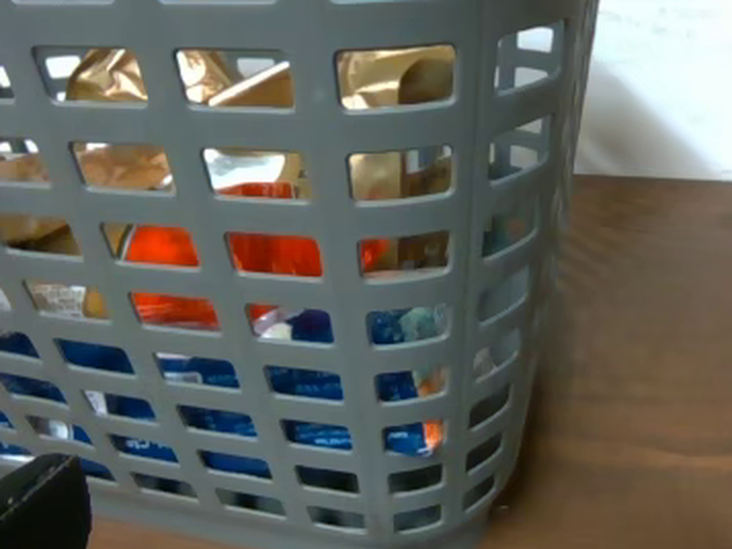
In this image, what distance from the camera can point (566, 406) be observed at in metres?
0.347

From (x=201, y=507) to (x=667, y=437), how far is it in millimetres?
220

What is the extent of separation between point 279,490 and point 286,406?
50 millimetres

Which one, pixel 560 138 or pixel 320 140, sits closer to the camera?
pixel 320 140

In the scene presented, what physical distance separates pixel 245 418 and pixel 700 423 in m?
0.233

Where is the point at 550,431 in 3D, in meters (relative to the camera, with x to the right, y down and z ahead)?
(0.095, 0.081, 0.334)

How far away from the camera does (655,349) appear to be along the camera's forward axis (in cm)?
37.7

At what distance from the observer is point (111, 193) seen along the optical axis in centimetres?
17.6

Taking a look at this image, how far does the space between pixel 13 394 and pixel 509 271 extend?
185 mm

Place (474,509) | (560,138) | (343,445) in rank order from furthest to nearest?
(474,509)
(343,445)
(560,138)

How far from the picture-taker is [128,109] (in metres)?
0.158

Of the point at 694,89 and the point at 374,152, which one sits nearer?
the point at 374,152

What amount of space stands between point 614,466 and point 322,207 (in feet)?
0.742

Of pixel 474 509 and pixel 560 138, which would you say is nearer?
pixel 560 138

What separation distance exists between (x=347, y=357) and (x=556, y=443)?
0.183 m

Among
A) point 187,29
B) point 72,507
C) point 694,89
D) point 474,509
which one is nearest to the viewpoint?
point 72,507

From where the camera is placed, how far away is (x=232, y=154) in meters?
0.168

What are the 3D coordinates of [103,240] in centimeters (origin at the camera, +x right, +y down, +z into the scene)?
(-6.9, -0.9, 18.7)

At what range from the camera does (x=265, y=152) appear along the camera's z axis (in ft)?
0.541

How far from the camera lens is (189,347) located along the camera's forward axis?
0.204 metres

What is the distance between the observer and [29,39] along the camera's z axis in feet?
0.509

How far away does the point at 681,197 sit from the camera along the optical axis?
0.540 m

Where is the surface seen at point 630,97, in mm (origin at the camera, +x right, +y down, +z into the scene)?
(231, -155, 552)
